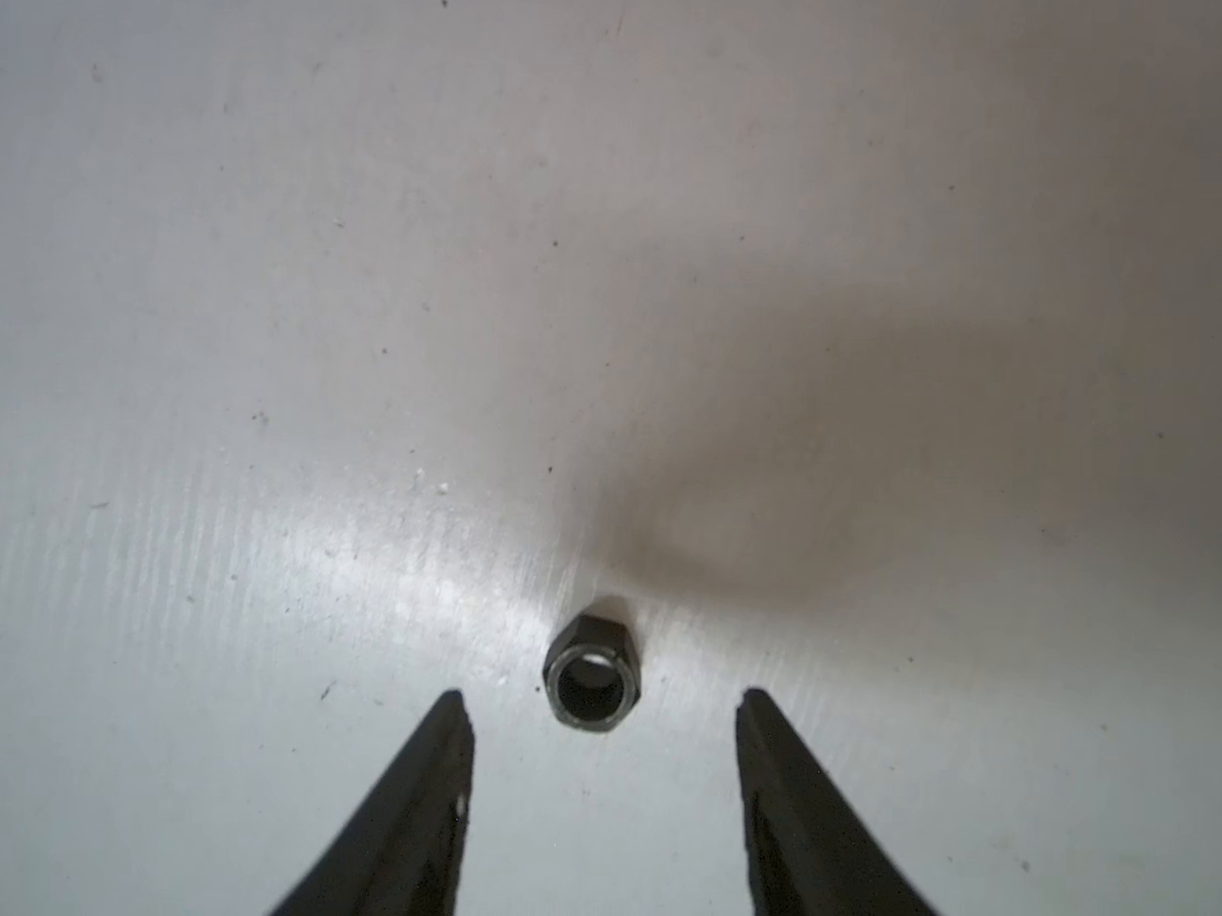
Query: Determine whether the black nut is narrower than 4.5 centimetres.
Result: yes
